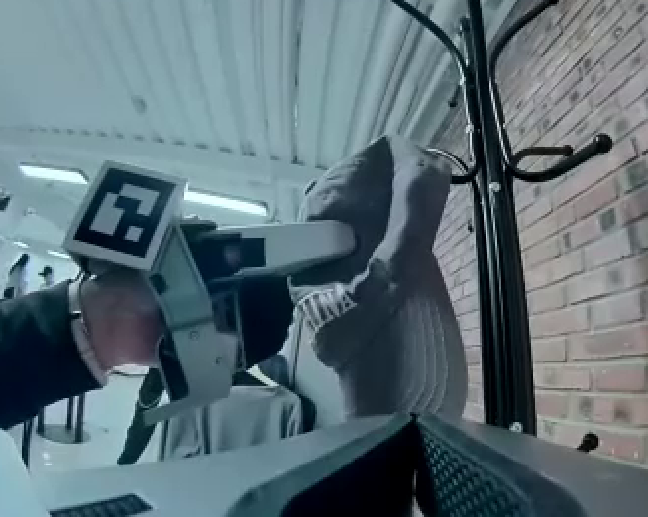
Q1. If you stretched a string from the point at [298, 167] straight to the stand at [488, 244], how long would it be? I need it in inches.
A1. 110.4 inches

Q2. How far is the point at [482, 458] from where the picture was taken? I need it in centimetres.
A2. 6.7 centimetres

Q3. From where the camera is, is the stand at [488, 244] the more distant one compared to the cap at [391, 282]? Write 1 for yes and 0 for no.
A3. 1

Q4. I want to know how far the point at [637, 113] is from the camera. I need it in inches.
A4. 12.9 inches

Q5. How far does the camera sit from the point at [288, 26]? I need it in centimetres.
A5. 159.7 centimetres

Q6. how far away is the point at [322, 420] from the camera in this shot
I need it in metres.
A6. 1.035 metres

